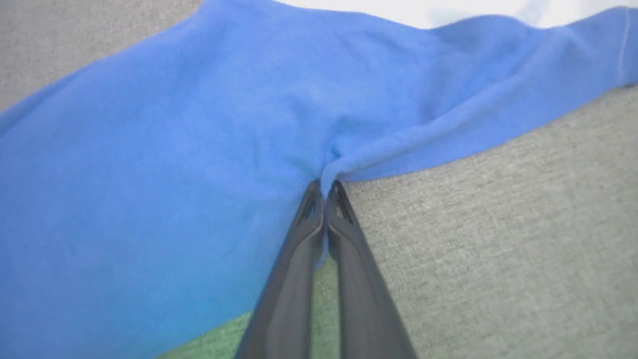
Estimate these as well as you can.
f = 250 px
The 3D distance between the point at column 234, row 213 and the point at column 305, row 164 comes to 35 mm.
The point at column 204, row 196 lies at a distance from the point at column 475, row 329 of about 110 mm.
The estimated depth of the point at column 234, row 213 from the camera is 97 mm.
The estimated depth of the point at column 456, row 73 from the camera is 105 mm.
